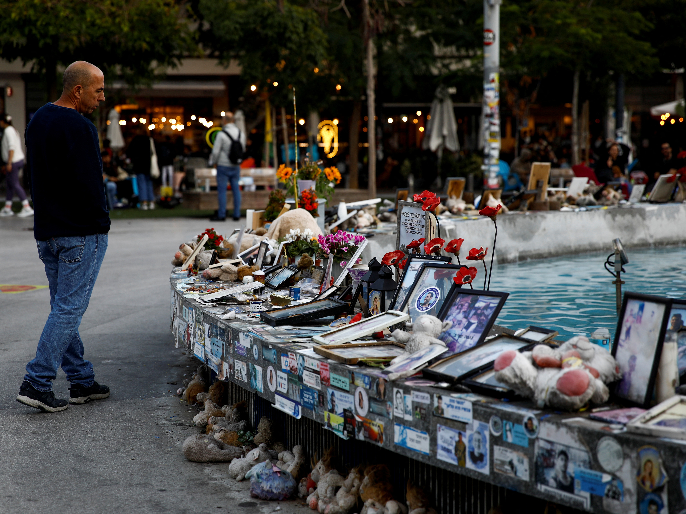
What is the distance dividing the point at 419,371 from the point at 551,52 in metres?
17.5

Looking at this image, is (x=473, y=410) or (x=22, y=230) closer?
(x=473, y=410)

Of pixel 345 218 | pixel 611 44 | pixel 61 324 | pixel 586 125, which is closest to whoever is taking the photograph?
pixel 61 324

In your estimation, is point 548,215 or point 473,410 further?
point 548,215

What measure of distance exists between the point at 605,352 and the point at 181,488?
199 cm

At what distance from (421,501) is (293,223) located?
13.3ft

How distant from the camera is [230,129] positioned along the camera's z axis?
51.3 ft

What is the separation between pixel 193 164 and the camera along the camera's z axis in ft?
75.9

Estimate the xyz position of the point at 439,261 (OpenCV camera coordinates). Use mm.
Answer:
(496, 22, 4143)

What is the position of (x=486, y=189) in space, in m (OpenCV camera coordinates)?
(2.24, -1.05, 12.49)

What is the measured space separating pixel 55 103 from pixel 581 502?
3.68 meters

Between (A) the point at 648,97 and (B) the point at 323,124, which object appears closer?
(B) the point at 323,124

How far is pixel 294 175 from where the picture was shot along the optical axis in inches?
327

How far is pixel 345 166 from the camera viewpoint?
2886 cm

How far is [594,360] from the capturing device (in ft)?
8.87

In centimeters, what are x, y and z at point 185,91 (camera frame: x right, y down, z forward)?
(-565, -595, 2867)

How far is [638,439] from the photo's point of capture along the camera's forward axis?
88.5 inches

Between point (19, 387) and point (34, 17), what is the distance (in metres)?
13.2

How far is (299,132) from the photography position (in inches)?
1060

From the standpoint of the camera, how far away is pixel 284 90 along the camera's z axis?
865 inches

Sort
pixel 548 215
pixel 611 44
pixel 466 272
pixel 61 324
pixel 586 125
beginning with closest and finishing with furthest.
pixel 466 272
pixel 61 324
pixel 548 215
pixel 611 44
pixel 586 125

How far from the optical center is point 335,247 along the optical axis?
17.0ft

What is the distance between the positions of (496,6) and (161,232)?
7.38 meters
